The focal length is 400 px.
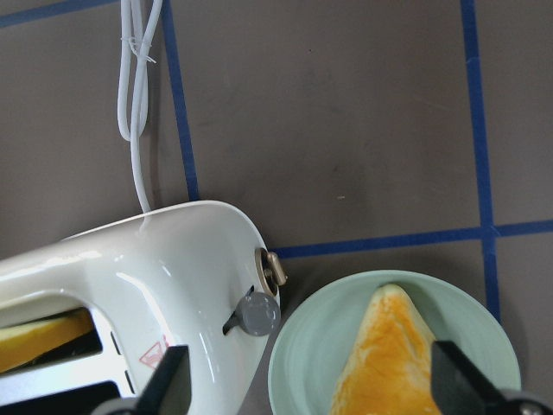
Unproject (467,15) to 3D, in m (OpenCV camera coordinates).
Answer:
(0.141, -0.144, 0.302)

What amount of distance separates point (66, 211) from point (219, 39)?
21.0 centimetres

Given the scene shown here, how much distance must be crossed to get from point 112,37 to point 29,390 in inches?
10.90

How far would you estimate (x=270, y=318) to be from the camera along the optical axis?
8.30 inches

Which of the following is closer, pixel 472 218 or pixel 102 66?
pixel 472 218

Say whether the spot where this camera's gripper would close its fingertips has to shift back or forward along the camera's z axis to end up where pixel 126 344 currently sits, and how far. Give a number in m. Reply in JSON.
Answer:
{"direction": "forward", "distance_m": 0.036}

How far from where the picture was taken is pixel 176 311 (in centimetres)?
19.1

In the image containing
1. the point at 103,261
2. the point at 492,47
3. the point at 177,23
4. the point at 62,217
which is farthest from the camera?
the point at 62,217

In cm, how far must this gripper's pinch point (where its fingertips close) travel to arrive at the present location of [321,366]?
20.9

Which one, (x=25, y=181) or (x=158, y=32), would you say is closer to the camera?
(x=158, y=32)

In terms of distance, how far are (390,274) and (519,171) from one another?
0.424 feet

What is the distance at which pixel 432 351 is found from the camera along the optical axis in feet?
0.473

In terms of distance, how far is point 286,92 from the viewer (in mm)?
329

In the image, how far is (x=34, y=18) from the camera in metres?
0.351

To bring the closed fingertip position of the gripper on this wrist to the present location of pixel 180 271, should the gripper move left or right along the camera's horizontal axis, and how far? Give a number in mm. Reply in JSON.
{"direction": "left", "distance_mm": 60}

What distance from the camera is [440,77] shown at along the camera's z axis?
1.020 ft

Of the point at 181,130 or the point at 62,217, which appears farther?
the point at 62,217

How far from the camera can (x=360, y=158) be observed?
0.327m

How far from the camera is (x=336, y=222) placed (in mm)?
336

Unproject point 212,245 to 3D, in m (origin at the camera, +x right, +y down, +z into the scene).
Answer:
(-0.040, 0.024, 0.234)

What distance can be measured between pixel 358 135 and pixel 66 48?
0.265 m

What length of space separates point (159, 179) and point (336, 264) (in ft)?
0.563

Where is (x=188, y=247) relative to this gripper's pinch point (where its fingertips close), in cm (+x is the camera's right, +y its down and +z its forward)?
(-6.0, -3.7, 5.3)

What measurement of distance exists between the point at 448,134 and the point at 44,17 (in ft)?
1.181

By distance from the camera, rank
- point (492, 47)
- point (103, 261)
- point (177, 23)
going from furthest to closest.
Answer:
point (177, 23)
point (492, 47)
point (103, 261)

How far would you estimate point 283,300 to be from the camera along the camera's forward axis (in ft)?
1.149

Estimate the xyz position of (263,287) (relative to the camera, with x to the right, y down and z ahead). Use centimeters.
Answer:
(-1.2, 5.8, 27.9)
